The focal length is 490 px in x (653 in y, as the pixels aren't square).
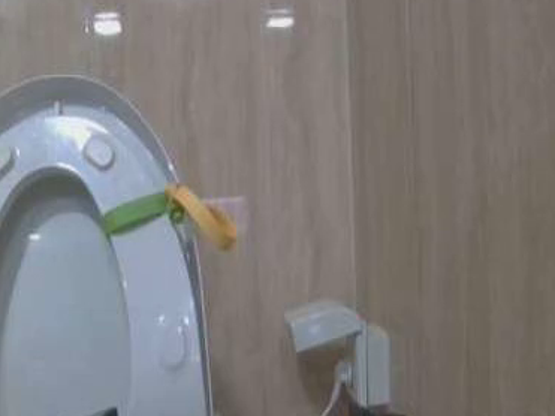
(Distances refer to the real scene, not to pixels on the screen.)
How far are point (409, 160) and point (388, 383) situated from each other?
0.267 metres

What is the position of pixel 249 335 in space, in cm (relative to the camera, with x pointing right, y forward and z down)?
(-5.4, 89.0, 17.9)

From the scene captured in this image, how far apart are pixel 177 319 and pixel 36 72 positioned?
539mm

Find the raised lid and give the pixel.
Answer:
(41, 312)

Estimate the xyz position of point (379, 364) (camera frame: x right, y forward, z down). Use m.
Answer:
(0.163, 0.790, 0.191)

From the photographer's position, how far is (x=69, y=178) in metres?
0.608

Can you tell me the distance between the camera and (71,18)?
0.878 meters

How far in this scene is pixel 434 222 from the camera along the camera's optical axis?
25.26 inches

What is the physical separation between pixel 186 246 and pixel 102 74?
43.2 cm

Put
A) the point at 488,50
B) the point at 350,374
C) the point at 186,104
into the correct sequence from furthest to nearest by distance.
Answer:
1. the point at 186,104
2. the point at 350,374
3. the point at 488,50

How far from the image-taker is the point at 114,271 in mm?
608

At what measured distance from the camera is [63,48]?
0.876m

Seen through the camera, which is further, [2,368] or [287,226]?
[287,226]

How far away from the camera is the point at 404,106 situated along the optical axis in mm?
725

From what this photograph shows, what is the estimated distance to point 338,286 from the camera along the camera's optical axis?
0.921 m

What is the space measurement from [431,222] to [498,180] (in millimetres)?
143

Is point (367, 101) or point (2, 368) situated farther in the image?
point (367, 101)

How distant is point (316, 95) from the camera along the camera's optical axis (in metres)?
0.950
